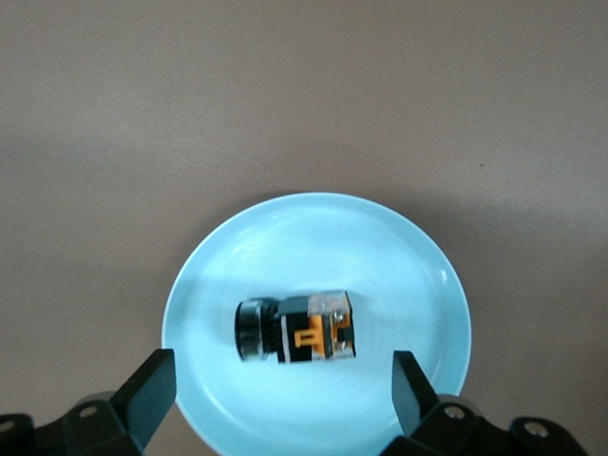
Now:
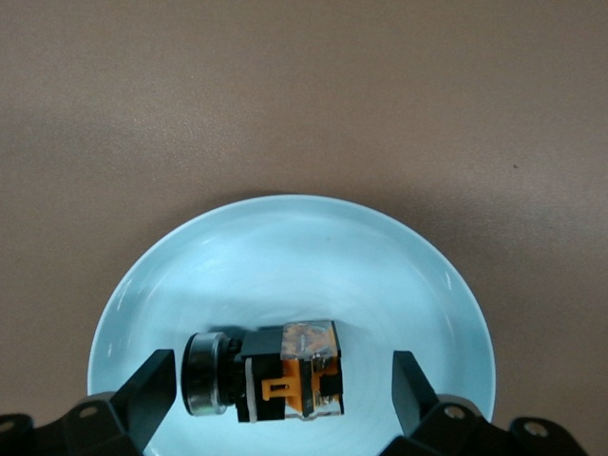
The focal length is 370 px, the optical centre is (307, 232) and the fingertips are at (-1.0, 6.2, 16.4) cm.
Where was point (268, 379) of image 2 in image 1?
[299, 330]
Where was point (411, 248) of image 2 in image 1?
[405, 232]
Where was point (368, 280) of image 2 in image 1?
[372, 258]
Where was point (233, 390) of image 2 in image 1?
[273, 340]
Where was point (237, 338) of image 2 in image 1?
[273, 305]
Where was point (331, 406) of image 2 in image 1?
[345, 350]
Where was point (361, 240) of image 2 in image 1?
[365, 227]
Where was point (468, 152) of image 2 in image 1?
[445, 155]
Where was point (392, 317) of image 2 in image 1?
[392, 287]
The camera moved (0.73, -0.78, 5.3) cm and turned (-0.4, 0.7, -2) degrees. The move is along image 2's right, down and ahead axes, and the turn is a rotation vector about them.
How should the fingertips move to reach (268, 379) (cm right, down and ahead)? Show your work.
Match in image 1: (299, 330)
Lens distortion: small
With the camera's turn undone = (299, 330) rotated by (0.4, -0.7, 2) degrees = (291, 327)
Disparity in y = 327 - 379 = -52 px
Pixels from centre = 327 - 232 = 95 px
Depth = (focal length * move down - pixels from centre * move ahead) / disparity = (370 * (-0.78) - 95 * 5.3) / (-52) = (-288.6 - 503.5) / (-52) = -792.1 / (-52) = 15.2 cm
Right of the camera = (x - centre x) * depth / focal length = (268 - 307) * 15.2 / 370 = -1.6 cm
Down from the camera = (y - centre y) * depth / focal length = (379 - 232) * 15.2 / 370 = 6.0 cm
From the fingertips = (right, down, depth) - fingertips = (-1.6, 6.0, 15.2) - (-1.0, 6.2, 16.4) = (-0.6, -0.2, -1.2) cm
If I closed now, would that point be between the fingertips? yes
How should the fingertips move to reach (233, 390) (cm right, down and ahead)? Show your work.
Match in image 1: (273, 340)
Lens distortion: small
With the camera's turn undone = (273, 340) rotated by (0.4, -0.7, 2) degrees = (265, 336)
Disparity in y = 336 - 390 = -54 px
Pixels from centre = 336 - 232 = 104 px
Depth = (focal length * move down - pixels from centre * move ahead) / disparity = (370 * (-0.78) - 104 * 5.3) / (-54) = (-288.6 - 551.2) / (-54) = -839.8 / (-54) = 15.6 cm
Right of the camera = (x - centre x) * depth / focal length = (233 - 307) * 15.6 / 370 = -3.1 cm
Down from the camera = (y - centre y) * depth / focal length = (390 - 232) * 15.6 / 370 = 6.7 cm
From the fingertips = (right, down, depth) - fingertips = (-3.1, 6.7, 15.6) - (-1.0, 6.2, 16.4) = (-2.1, 0.5, -0.8) cm
If I closed now, would that point be between the fingertips? maybe
